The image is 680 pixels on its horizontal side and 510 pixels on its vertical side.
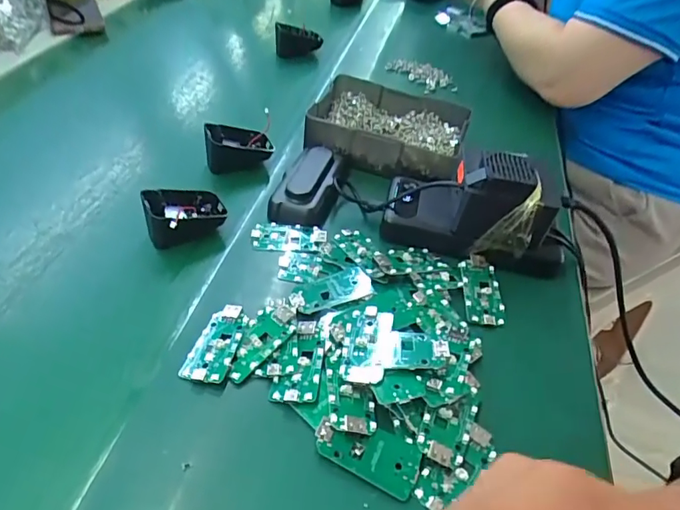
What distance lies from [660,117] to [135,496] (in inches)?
28.51

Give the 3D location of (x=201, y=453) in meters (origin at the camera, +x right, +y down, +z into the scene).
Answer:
(-0.083, 0.119, 0.294)

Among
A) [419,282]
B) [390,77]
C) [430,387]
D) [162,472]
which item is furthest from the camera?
[390,77]

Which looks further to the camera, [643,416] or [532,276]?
[643,416]

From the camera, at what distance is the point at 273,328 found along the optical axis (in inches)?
13.88

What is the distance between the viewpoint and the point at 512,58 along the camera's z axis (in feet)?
2.25

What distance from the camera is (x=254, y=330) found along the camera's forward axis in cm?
35.2

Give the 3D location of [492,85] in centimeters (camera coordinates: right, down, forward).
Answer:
(20.9, -23.5, 70.3)

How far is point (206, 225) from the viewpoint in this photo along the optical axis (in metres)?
0.42

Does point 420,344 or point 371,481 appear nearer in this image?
point 371,481

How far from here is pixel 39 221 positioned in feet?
1.43

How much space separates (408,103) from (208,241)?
28.8 cm

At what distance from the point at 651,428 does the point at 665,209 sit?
2.220 ft

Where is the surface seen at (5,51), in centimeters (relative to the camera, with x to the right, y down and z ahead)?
(-47.8, -29.0, 68.5)

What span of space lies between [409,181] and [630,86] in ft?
1.18

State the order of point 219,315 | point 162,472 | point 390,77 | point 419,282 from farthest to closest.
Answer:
point 390,77
point 419,282
point 219,315
point 162,472

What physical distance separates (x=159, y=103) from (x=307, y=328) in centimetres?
107.6

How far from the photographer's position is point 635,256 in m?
0.71

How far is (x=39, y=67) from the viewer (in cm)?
73.2

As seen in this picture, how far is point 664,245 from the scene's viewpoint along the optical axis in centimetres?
71.2

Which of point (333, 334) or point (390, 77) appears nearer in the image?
point (333, 334)

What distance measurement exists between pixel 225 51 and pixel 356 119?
685 millimetres

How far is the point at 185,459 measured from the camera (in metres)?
0.29
